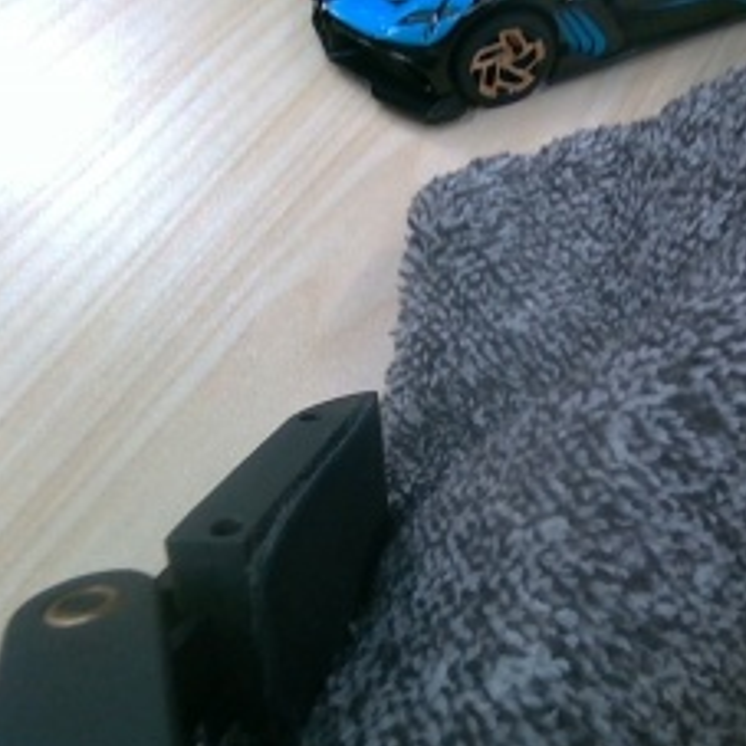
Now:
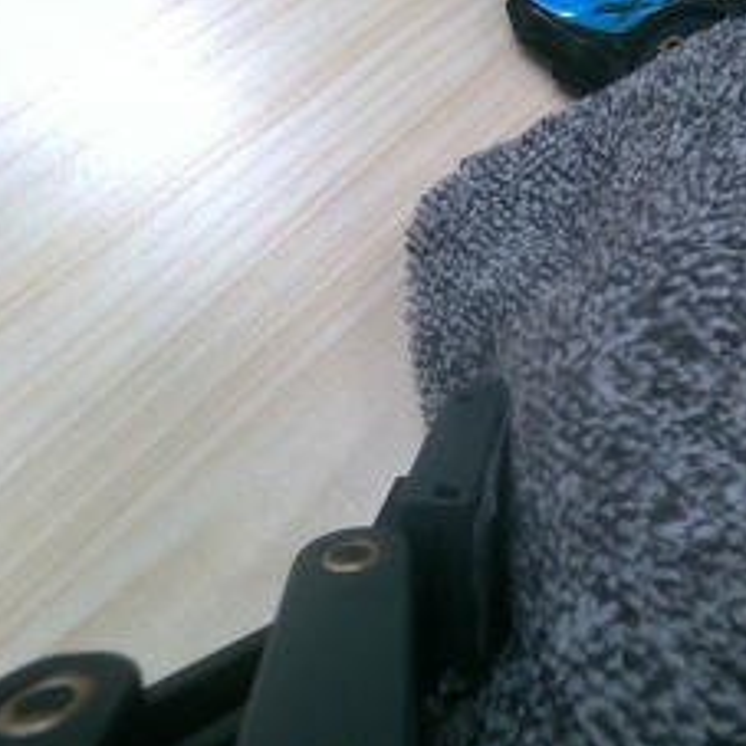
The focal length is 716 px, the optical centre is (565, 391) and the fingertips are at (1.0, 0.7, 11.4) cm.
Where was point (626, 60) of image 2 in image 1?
[445, 74]
